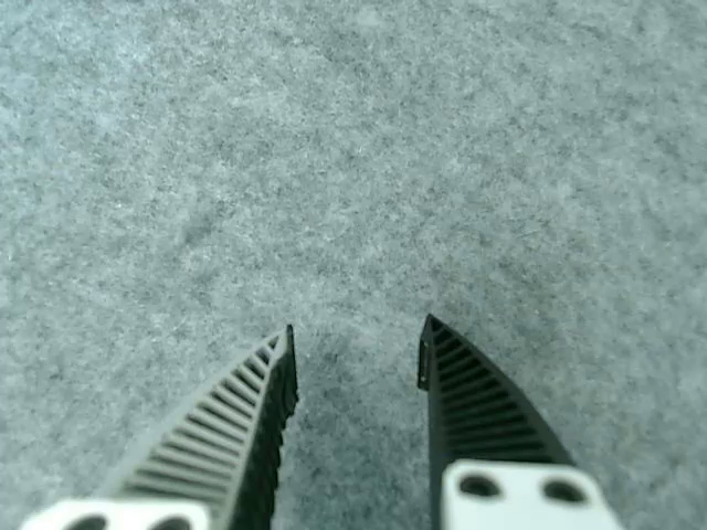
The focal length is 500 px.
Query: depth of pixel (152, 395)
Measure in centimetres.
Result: 16.5 centimetres
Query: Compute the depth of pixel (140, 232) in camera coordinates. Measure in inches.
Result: 6.7 inches
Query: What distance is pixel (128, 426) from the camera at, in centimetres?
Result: 16.4 centimetres
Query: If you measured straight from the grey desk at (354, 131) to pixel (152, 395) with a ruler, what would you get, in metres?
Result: 0.114 metres
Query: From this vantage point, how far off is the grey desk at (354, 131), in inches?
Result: 7.1 inches
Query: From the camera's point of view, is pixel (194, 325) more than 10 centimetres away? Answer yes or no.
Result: Yes
